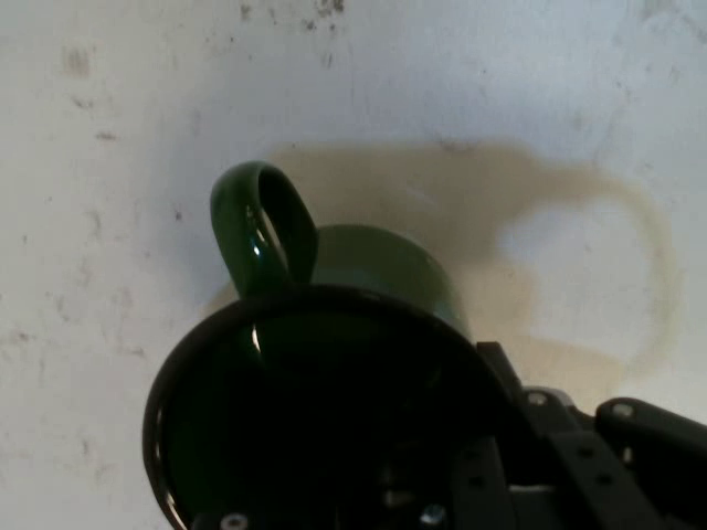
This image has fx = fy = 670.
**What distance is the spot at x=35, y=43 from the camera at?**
0.231 meters.

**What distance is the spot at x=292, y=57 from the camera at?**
0.223 meters.

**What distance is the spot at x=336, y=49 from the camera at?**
0.220 meters.

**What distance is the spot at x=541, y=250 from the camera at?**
0.228 meters.

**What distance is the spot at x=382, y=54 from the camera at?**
0.219 meters.

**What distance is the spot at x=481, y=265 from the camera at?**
0.232 meters.

